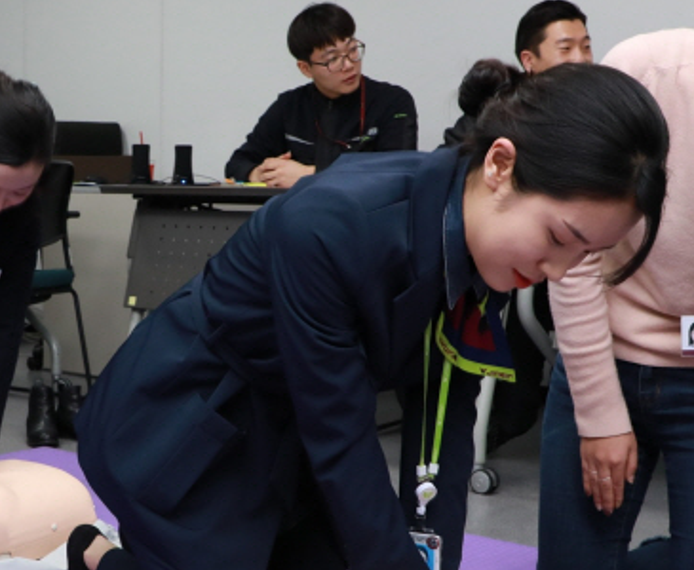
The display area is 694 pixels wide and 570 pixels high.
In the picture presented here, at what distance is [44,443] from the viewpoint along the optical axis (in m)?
3.28

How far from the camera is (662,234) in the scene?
1697 millimetres

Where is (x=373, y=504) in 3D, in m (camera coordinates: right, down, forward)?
(0.03, 0.24, 1.28)

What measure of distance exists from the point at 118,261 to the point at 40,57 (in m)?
2.21

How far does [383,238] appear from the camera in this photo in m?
1.28

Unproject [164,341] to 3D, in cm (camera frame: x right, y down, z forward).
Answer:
(-23, 7, 150)

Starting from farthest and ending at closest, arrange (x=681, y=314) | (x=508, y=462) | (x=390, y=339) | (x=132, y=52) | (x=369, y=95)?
(x=132, y=52) → (x=369, y=95) → (x=508, y=462) → (x=681, y=314) → (x=390, y=339)

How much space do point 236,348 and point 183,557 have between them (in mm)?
276

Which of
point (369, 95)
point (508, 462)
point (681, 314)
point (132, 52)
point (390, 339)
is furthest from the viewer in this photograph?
point (132, 52)

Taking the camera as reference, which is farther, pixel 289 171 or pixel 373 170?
pixel 289 171

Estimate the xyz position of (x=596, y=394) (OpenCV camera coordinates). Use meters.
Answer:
(0.35, 0.16, 1.70)

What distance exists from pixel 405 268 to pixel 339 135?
2.67m

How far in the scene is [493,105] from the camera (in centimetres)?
131

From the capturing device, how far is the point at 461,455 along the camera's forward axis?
1496 mm

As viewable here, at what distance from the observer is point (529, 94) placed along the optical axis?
1246 mm

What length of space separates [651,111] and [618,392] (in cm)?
61

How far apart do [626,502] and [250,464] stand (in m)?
0.63

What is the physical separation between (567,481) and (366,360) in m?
0.56

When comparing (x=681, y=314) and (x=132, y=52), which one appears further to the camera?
(x=132, y=52)

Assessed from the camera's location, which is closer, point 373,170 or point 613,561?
point 373,170

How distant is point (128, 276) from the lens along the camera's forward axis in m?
3.87

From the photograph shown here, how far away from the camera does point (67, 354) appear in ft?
14.6

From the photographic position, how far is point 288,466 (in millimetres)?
1487
